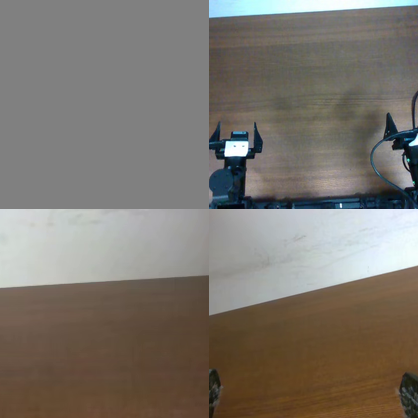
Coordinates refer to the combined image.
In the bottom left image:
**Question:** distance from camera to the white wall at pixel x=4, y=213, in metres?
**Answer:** The camera is 0.544 m from the white wall at pixel x=4, y=213.

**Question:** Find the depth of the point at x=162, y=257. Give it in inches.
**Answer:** Somewhere near 25.0 in.

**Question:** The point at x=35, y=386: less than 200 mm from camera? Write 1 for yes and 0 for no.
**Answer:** 0

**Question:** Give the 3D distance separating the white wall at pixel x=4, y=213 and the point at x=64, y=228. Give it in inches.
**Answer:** The distance is about 4.3 in.

